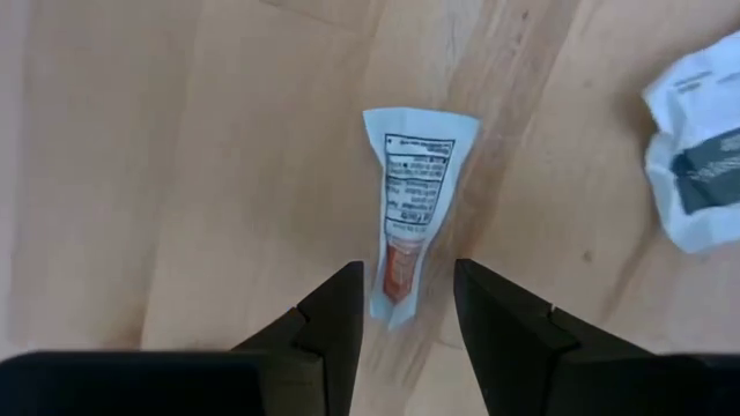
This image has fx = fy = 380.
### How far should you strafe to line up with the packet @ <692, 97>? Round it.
right by 7 centimeters

